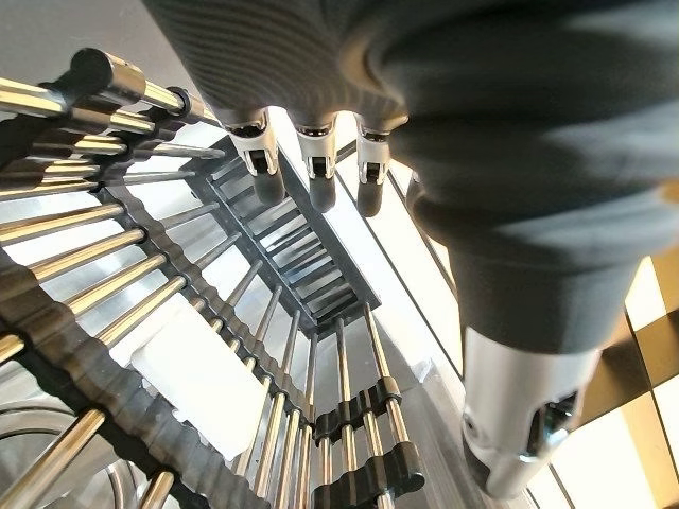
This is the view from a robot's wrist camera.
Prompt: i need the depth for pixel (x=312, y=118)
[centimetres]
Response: Roughly 10.0 centimetres.

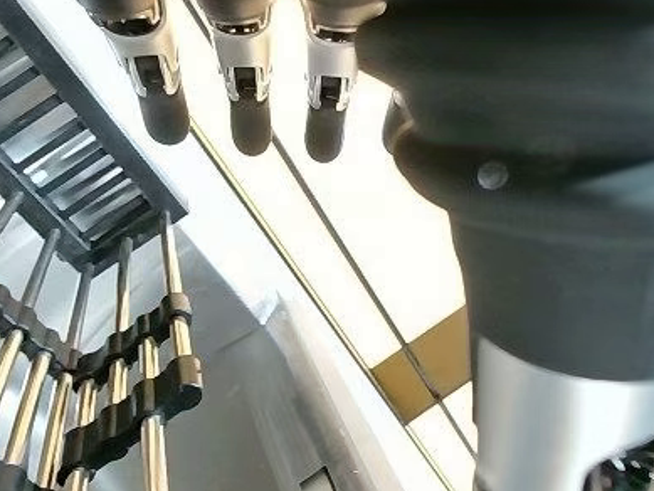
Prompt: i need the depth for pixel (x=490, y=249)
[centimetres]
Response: Roughly 6.5 centimetres.

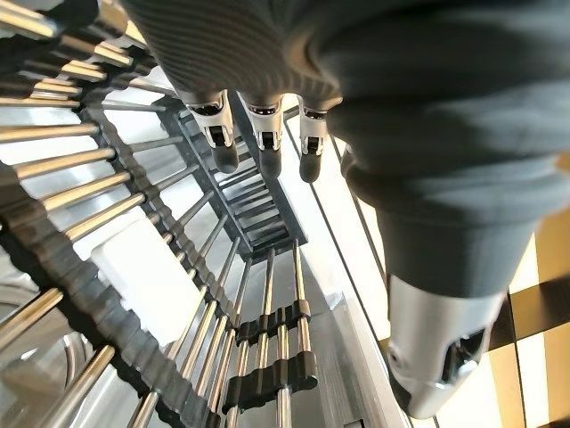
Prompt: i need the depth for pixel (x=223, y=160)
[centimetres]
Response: Roughly 16.5 centimetres.

